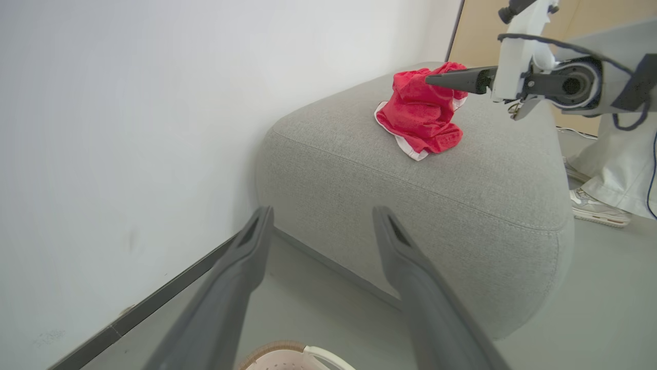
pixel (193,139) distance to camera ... 45.0cm.
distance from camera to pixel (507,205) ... 32.1cm.
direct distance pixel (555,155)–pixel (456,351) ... 55.1cm.
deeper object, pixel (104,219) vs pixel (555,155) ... Pixel (555,155).
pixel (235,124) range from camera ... 51.4cm.
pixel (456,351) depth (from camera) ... 5.2cm.
